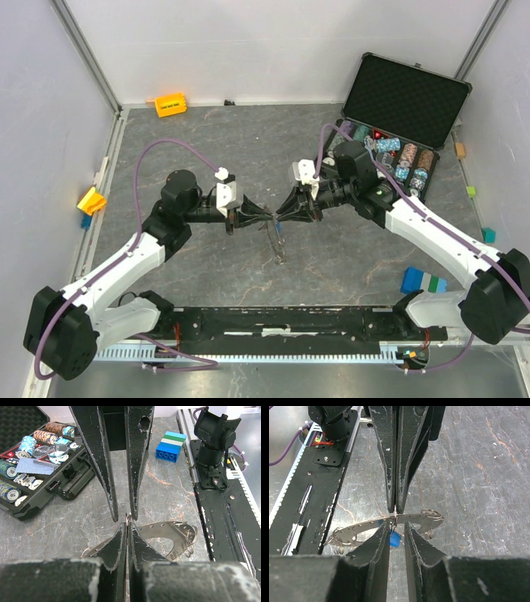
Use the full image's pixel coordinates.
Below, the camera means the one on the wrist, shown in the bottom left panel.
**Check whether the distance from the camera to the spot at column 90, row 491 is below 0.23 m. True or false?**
False

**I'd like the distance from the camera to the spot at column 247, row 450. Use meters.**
0.522

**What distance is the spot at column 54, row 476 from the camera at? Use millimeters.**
433

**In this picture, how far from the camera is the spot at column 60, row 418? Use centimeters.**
72.4

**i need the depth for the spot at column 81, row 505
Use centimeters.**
45.0

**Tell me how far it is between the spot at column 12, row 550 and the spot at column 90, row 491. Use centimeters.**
22.6

